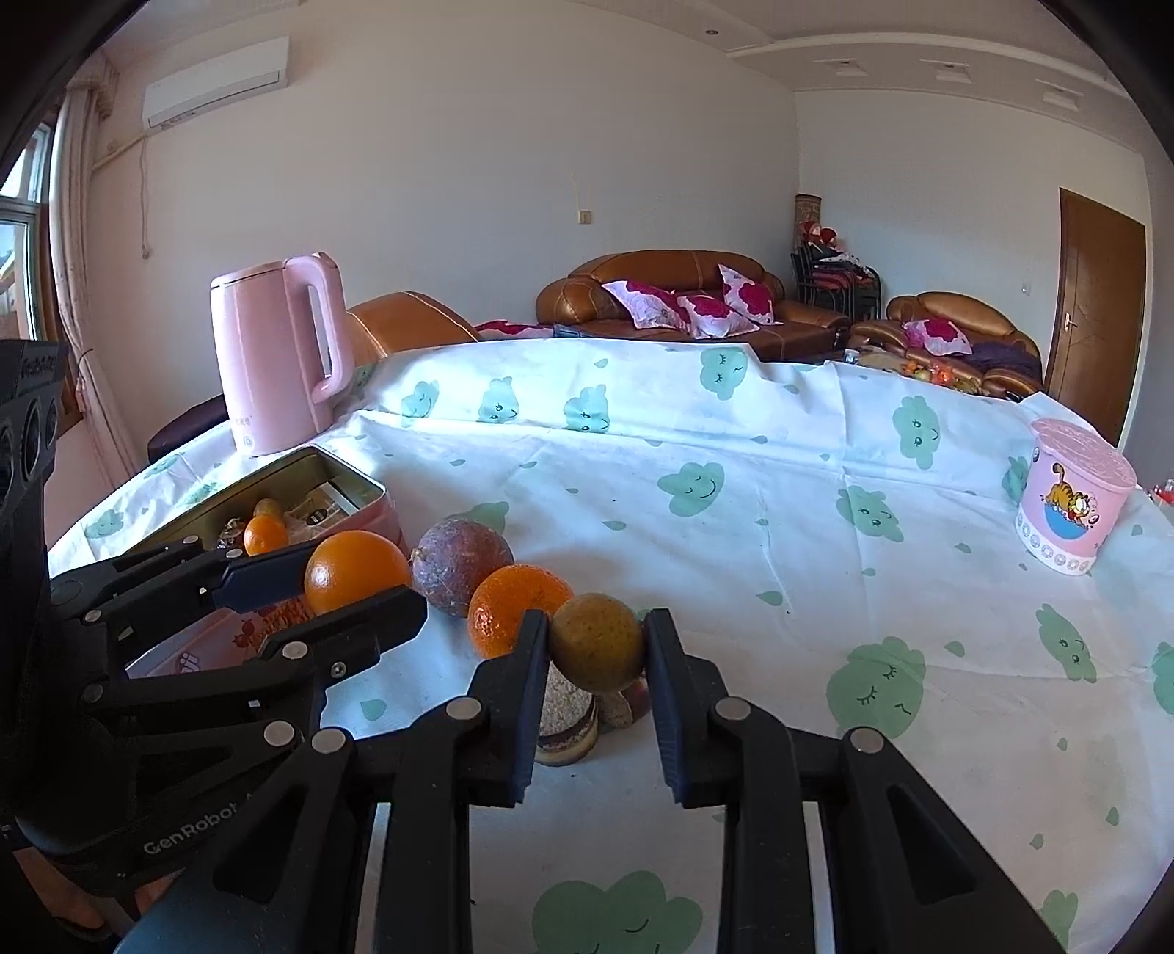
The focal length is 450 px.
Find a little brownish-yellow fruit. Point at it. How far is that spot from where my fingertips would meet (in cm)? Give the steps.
Where the fingertips would meet: pixel (596, 629), depth: about 12.9 cm
Little brownish-yellow fruit: pixel (596, 637), depth: about 10.8 cm
Forward = object depth - fingertip depth = 10.8 - 12.9 = -2.1 cm
Right of the fingertips: about 0.0 cm
Down from the fingertips: about -0.4 cm
Distance = sqrt(forward^2 + right^2 + down^2) = sqrt((-2.1)^2 + 0.0^2 + (-0.4)^2) = 2.1 cm
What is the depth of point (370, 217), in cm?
172.9
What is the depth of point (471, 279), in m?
2.196
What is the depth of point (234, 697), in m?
0.069
